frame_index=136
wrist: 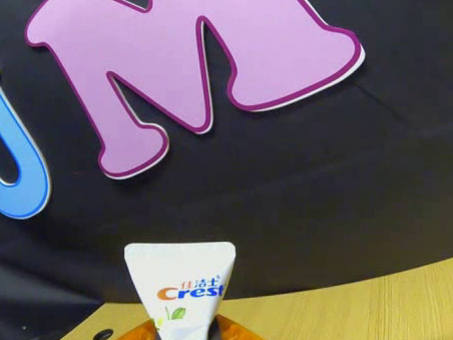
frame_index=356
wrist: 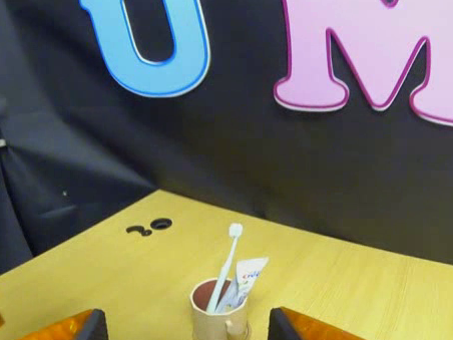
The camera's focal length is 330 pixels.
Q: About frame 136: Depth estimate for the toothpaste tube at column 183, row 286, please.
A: The toothpaste tube at column 183, row 286 sits about 115 mm away.
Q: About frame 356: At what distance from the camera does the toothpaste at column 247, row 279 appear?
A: Maybe 375 mm.
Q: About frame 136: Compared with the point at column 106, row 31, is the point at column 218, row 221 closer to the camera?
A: No
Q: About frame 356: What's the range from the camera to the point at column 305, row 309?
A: It's about 475 mm away.
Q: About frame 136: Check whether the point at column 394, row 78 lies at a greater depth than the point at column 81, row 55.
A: No
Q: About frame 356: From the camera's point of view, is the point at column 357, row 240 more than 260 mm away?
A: Yes
